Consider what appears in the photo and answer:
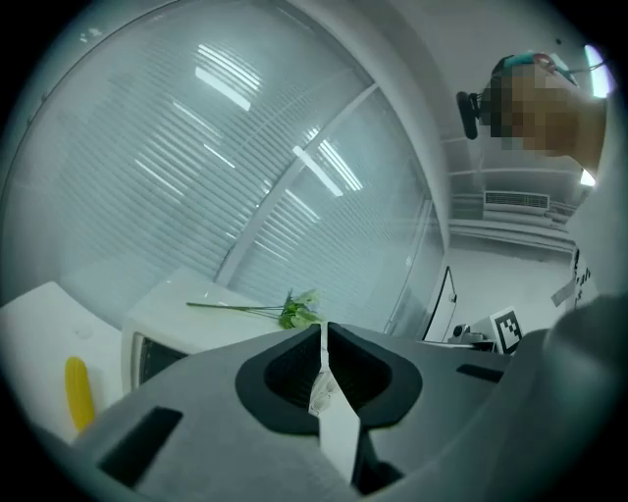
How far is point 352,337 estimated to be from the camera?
0.080m

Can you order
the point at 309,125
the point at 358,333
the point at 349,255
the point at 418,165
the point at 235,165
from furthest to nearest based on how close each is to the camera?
the point at 418,165 → the point at 349,255 → the point at 309,125 → the point at 235,165 → the point at 358,333

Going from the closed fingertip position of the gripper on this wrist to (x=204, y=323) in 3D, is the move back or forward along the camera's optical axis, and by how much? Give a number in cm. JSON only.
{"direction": "forward", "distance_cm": 6.7}

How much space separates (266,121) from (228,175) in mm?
231

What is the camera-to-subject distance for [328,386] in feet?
0.872

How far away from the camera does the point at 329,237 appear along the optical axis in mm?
597

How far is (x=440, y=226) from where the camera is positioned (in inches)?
60.04

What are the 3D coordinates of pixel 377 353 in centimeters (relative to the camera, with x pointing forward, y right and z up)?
(6.2, 2.9, -5.1)

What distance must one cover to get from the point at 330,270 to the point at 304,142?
0.513m

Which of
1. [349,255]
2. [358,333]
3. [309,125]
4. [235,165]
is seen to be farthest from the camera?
[349,255]

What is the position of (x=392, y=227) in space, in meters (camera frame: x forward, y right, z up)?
(0.873, 0.477, 0.146)

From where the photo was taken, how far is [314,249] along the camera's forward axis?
56.6 cm

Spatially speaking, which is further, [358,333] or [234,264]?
[234,264]

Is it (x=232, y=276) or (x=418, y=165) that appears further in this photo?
(x=418, y=165)

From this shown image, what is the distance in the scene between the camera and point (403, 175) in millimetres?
902

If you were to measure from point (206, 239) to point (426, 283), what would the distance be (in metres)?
1.937

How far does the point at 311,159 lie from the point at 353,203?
271mm

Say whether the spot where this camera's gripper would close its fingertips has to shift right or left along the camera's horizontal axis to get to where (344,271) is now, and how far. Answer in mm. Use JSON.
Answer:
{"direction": "right", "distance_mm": 119}

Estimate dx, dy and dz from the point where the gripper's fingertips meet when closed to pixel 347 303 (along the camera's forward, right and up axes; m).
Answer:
(0.608, 0.145, -0.213)

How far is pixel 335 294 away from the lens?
65.8cm

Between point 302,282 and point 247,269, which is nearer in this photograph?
point 247,269

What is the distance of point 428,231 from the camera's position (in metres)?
1.280

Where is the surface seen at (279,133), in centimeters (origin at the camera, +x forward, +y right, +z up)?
(41.5, -12.9, 39.7)

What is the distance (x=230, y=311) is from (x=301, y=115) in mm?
672

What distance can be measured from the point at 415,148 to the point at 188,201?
1.491 metres

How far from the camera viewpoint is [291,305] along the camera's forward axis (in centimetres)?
35.4

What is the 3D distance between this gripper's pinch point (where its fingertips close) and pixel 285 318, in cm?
26.2
